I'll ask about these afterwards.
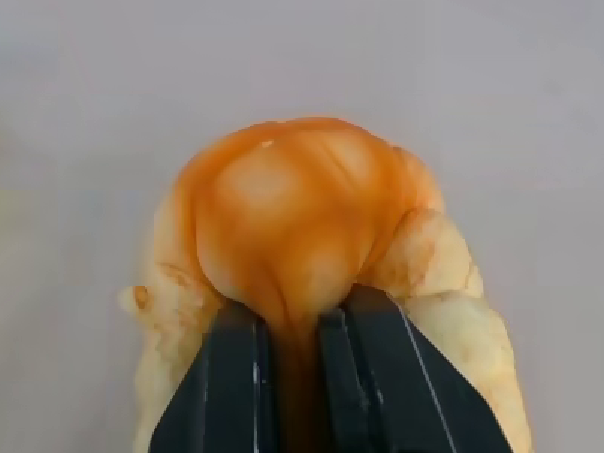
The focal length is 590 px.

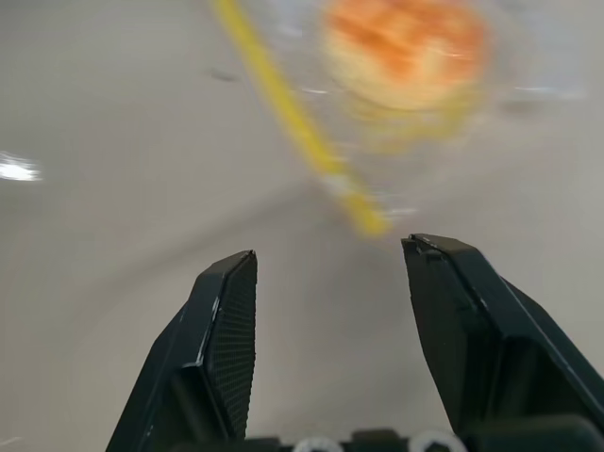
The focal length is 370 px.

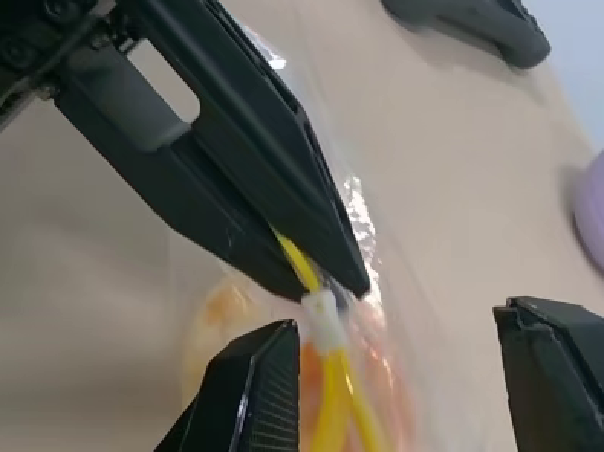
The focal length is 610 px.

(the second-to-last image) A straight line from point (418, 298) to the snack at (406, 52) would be 16 cm long.
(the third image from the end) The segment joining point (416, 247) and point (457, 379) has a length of 3 cm.
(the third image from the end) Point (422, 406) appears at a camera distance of 6 cm.
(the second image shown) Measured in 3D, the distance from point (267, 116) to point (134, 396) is 15 cm.
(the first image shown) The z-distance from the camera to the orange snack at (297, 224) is 8 cm.
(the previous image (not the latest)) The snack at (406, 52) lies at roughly 20 cm from the camera.
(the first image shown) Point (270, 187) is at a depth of 9 cm.
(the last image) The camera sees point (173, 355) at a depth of 18 cm.
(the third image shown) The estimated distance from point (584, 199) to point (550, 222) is 4 cm.
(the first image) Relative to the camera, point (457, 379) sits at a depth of 7 cm.
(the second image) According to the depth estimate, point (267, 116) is 18 cm from the camera.
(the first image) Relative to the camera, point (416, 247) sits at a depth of 10 cm.
